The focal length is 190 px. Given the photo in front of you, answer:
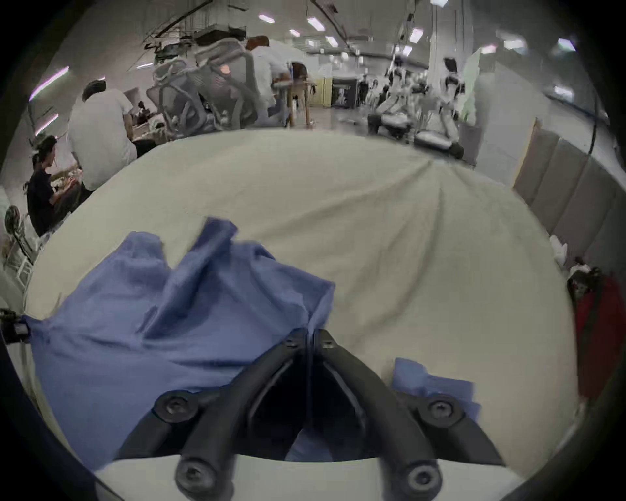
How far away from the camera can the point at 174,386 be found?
0.085 meters

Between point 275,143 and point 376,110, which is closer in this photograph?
point 275,143

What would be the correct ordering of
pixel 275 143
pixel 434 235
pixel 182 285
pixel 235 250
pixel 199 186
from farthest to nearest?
pixel 275 143, pixel 199 186, pixel 434 235, pixel 235 250, pixel 182 285

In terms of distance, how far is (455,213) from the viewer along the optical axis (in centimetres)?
27.5

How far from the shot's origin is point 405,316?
0.155m

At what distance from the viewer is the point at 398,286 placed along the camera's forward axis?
0.580ft

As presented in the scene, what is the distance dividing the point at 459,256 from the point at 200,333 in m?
0.312

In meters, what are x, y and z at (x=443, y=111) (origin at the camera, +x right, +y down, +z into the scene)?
(1.674, -1.781, 1.527)

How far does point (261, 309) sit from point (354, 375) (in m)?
0.095

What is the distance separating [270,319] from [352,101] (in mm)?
7046

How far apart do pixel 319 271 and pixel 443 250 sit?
0.567 ft

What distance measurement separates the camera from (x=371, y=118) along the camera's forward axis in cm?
259.8

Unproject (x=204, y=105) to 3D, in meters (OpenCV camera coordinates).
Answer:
(-0.938, -1.250, 1.090)

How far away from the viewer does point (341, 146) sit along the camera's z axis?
48.3 centimetres

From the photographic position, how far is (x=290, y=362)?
7.6cm

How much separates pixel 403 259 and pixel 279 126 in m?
1.425

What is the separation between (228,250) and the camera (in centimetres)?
16.8

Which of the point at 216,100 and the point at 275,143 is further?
the point at 216,100

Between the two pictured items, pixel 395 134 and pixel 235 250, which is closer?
pixel 235 250

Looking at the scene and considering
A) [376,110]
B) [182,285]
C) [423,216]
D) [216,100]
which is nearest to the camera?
[182,285]

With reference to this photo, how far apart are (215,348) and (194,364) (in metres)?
0.023

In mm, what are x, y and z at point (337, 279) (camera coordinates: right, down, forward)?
(25, 28, 182)

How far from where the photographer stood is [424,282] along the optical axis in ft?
0.589
